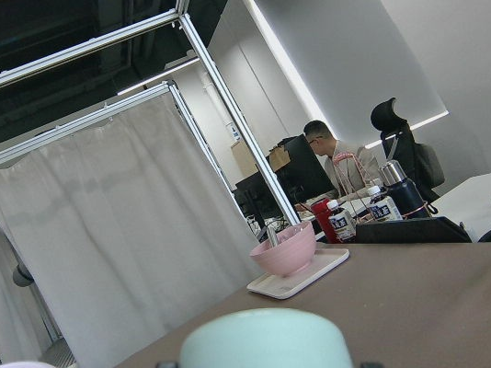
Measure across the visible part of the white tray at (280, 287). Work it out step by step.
Physical size ≈ 25.7 cm
Edge pixels: (260, 293), (348, 251)
Size in the image = √((348 - 260)² + (293 - 251)²) = 98 px
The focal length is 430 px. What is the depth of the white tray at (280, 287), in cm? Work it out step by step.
Distance = focal length × physical size / size in the image = 430 × 25.7 / 98 = 112.8 cm
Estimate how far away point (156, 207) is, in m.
1.931
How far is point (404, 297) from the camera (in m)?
0.680
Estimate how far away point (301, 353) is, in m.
0.119
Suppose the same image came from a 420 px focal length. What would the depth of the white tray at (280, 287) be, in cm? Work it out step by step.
Distance = focal length × physical size / size in the image = 420 × 25.7 / 98 = 110.1 cm
